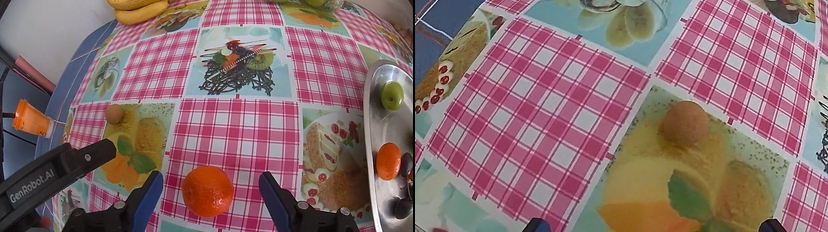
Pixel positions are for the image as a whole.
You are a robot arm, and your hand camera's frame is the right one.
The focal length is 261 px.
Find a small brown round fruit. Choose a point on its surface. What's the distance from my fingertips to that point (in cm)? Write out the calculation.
Where the fingertips would meet: pixel (653, 216), depth ≈ 13.1 cm
Small brown round fruit: pixel (685, 123), depth ≈ 14.7 cm
Forward = object depth - fingertip depth = 14.7 - 13.1 = 1.6 cm
Right of the fingertips ≈ 1.8 cm
Down from the fingertips ≈ -4.9 cm
Total distance = √(forward² + right² + down²) = √(1.6² + 1.8² + (-4.9)²) = 5.5 cm
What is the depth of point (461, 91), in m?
0.150
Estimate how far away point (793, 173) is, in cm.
17.2
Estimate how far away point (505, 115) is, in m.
0.151
